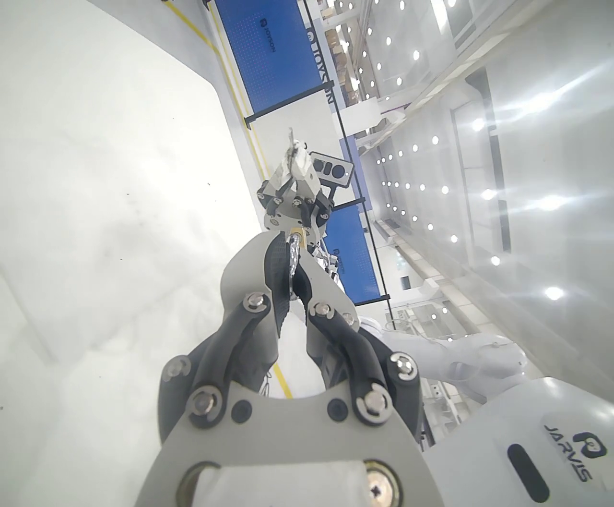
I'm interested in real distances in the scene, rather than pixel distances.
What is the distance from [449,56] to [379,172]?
335.1cm

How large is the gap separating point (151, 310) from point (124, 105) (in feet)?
0.97

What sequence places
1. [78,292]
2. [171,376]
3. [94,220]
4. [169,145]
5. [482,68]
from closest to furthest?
[171,376] → [78,292] → [94,220] → [169,145] → [482,68]

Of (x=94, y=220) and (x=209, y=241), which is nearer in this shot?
(x=94, y=220)

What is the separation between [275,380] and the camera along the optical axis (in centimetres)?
189.8

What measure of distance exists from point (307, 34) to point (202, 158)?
277.2cm

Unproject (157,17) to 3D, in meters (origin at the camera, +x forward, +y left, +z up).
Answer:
(1.523, 1.040, 1.740)

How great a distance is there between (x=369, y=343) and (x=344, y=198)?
2.91 metres

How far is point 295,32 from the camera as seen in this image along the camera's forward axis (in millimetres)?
2295

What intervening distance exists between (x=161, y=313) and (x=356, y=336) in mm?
307

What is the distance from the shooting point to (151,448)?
245 millimetres

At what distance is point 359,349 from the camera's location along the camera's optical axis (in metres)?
0.07

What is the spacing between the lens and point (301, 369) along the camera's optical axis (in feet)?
8.21

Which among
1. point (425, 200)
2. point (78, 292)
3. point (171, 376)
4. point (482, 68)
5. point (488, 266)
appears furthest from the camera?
point (425, 200)

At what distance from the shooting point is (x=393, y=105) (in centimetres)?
535.1

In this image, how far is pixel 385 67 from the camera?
570.6cm

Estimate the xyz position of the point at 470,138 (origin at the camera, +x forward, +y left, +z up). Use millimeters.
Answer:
(4404, -3462, 2301)

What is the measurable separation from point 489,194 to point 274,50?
459.9 cm

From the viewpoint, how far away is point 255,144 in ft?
9.25

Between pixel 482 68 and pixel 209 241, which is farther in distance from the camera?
pixel 482 68

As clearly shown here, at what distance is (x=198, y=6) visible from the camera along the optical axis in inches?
88.24

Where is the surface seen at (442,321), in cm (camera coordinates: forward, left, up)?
(572.9, -369.3, -174.3)

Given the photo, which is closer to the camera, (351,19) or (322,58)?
(322,58)
